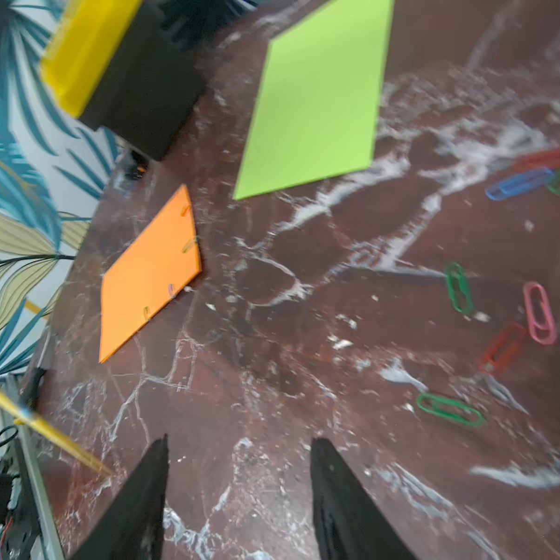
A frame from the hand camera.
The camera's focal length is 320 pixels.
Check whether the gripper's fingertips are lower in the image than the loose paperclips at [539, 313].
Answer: Yes
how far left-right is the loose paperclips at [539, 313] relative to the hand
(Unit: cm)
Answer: 14.6 centimeters right
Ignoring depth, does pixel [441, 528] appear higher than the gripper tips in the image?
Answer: No
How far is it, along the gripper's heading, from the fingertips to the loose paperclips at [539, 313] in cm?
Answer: Around 6.8 centimeters
